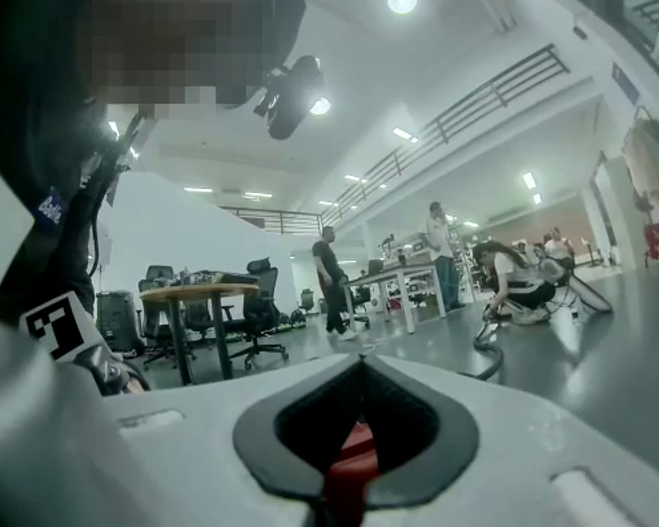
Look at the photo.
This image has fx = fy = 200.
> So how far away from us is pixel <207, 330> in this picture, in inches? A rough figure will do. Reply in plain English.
The depth of pixel <207, 330> is 124 inches.
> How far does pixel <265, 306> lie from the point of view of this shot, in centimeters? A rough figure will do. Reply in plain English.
The depth of pixel <265, 306> is 195 centimeters.
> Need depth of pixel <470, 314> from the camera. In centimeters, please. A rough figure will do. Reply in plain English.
In camera coordinates, pixel <470, 314> has a depth of 196 centimeters.
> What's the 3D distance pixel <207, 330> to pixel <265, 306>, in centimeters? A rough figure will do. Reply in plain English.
The actual distance between pixel <207, 330> and pixel <265, 306> is close to 201 centimeters.
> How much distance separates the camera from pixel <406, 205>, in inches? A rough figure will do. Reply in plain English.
Pixel <406, 205> lies at roughly 161 inches from the camera.
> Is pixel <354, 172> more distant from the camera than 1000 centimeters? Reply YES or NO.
NO
